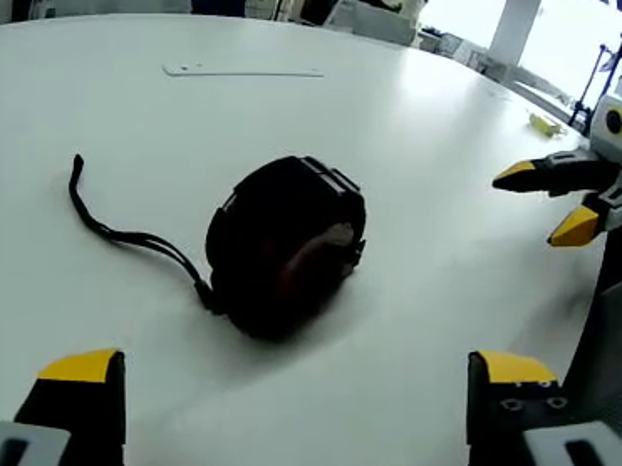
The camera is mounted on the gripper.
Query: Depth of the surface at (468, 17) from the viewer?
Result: about 4.819m
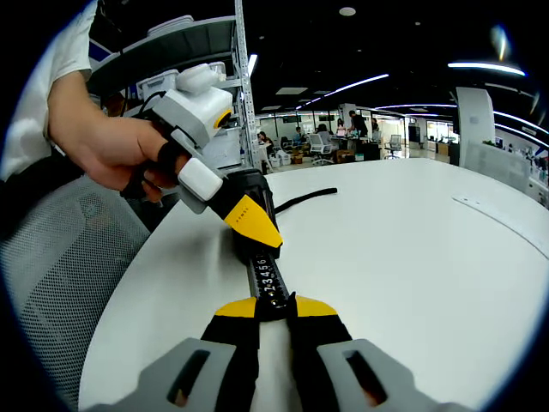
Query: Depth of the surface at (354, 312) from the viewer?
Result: about 0.107m
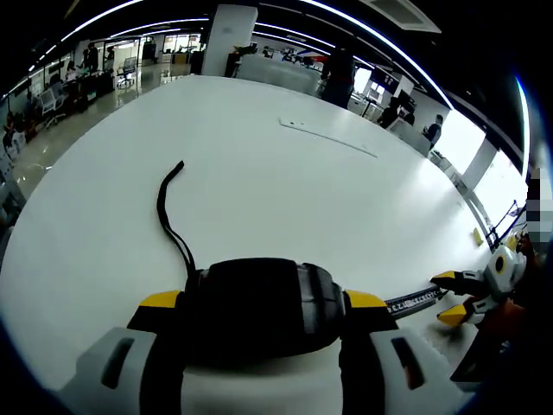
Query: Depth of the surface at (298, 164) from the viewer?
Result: about 0.283m
